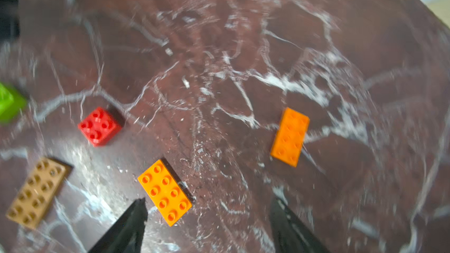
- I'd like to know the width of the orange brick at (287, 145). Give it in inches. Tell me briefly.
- A grasp on the orange brick at (287, 145) requires a jaw opening of about 1.3 inches.
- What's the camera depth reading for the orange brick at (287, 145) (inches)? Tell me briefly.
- From where the picture was taken, the orange brick at (287, 145) is about 9.0 inches away.
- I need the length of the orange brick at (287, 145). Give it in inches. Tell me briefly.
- At its longest, the orange brick at (287, 145) measures roughly 2.5 inches.
